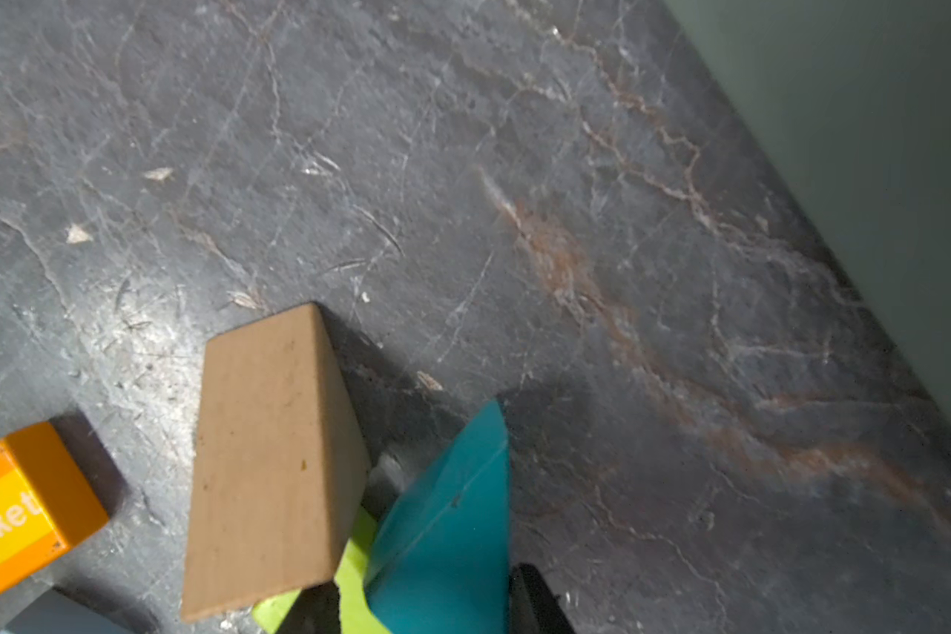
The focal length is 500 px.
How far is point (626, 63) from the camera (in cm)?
10.8
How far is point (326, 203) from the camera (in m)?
0.115
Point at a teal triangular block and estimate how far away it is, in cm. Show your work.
Position in the image: (439, 568)
Opposite edges: (368, 572), (509, 572)
Apparent size = 509 - 368 = 141 px
Real size ≈ 2.6 cm
Depth = focal length × real size / apparent size = 500 × 2.6 / 141 = 9.2 cm
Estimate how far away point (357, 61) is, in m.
0.111
